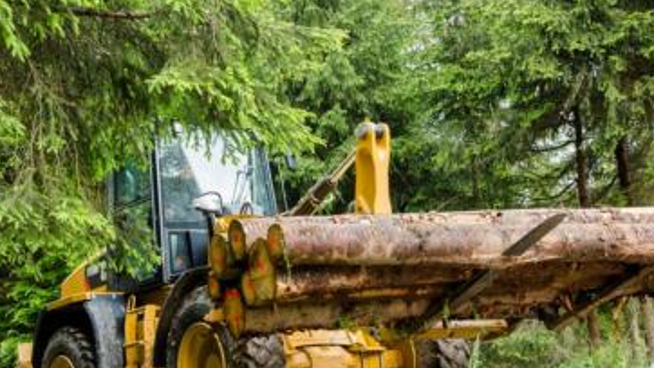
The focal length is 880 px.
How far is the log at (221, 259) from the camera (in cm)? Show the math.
Opposite edges: (216, 234), (227, 280)
Actual size ≈ 24.4 cm
Apparent size = √((227 - 216)² + (280 - 234)²) = 47 px
Distance = focal length · actual size / apparent size = 880 · 24.4 / 47 = 456.9 cm
